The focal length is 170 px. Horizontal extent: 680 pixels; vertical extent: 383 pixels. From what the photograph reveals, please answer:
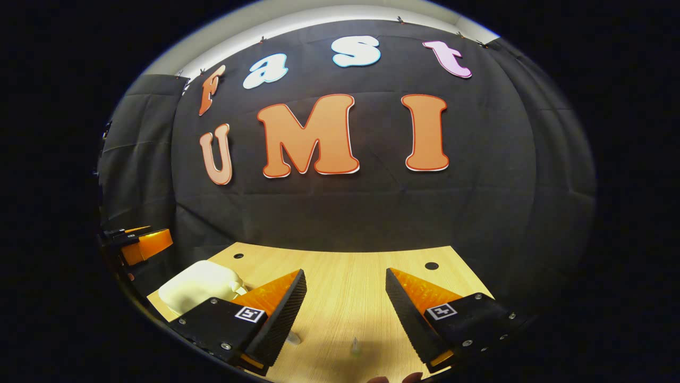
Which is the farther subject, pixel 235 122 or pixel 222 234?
pixel 222 234

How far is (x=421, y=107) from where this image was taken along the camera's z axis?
0.454 metres

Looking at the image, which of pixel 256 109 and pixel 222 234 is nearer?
pixel 256 109

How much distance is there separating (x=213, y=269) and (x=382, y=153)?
65.9 centimetres

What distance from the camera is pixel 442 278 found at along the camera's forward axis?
0.426 m

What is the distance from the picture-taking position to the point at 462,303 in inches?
2.41

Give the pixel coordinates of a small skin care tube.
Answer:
(355,347)

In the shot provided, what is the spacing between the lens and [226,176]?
644mm

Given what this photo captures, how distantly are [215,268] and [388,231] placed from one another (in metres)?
0.612

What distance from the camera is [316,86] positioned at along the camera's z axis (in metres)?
0.483

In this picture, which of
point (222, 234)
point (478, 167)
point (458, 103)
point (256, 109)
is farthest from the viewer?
point (222, 234)

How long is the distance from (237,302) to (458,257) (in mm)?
714

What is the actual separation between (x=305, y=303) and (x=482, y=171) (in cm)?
79.6

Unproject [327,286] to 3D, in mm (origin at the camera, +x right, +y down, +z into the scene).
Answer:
(-42, 333, 481)

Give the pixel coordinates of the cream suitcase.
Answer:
(199, 279)

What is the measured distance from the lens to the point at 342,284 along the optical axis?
1.597ft

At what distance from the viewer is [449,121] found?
1.477 ft

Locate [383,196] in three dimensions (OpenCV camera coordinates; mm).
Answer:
(149, 0, 582)

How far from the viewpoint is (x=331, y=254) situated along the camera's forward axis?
0.690 metres
